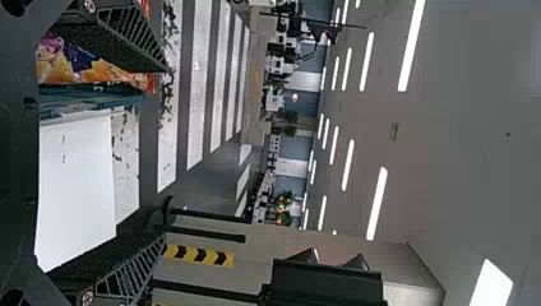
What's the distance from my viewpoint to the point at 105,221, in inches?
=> The depth is 26.3 in.
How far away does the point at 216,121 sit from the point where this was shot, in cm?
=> Close to 435.8 cm.
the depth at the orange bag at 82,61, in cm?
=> 39.0 cm from the camera.
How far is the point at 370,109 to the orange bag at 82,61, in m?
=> I get 5.508 m.
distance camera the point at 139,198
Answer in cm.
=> Maybe 230.4 cm.
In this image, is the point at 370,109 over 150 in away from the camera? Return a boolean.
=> true
